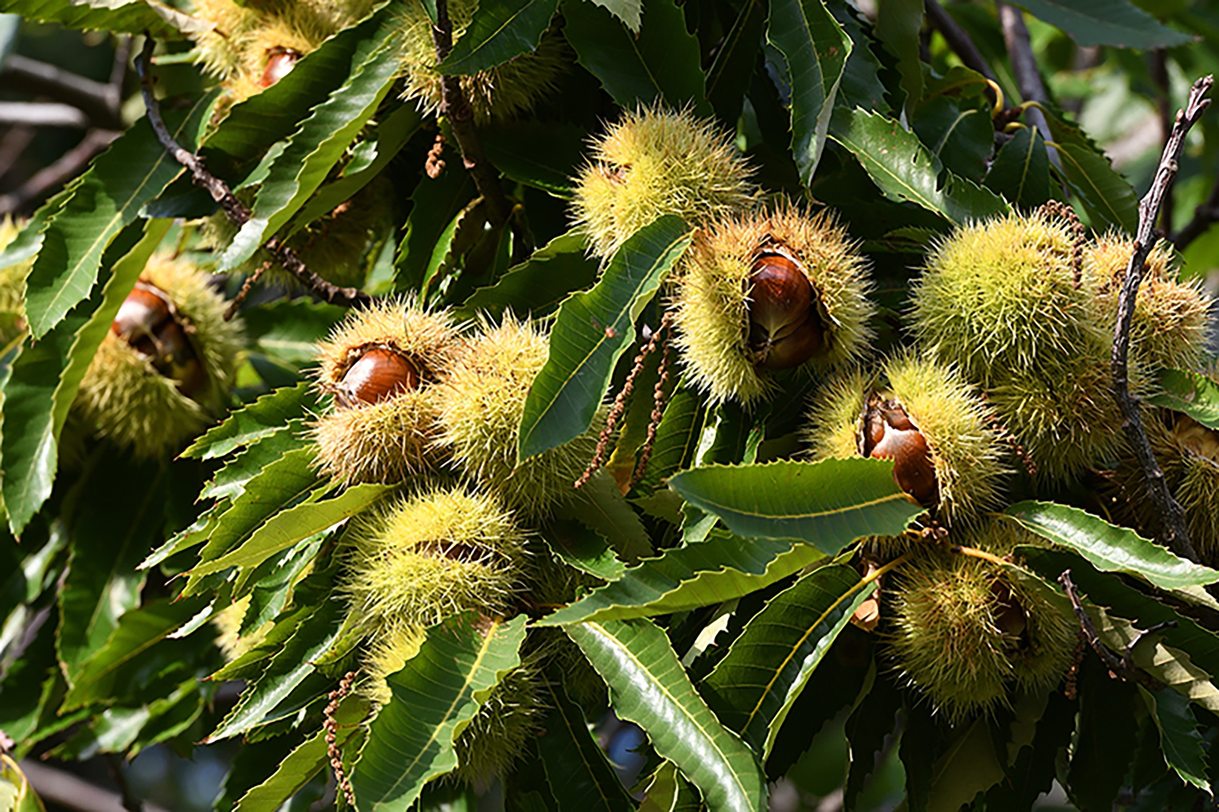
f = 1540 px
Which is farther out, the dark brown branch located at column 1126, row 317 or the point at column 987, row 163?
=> the point at column 987, row 163
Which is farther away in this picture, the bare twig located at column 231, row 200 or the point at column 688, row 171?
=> the bare twig located at column 231, row 200
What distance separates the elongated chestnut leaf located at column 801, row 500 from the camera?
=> 0.428 meters
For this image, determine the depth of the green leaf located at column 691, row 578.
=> 0.436 meters
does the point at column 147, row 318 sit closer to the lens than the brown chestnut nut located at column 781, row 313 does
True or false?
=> false
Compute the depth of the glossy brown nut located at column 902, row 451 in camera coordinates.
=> 0.455 meters
